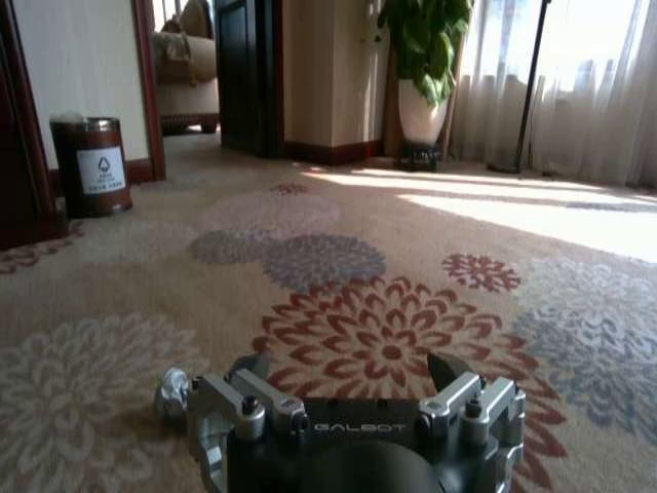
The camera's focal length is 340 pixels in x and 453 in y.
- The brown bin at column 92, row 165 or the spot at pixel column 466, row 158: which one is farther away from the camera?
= spot at pixel column 466, row 158
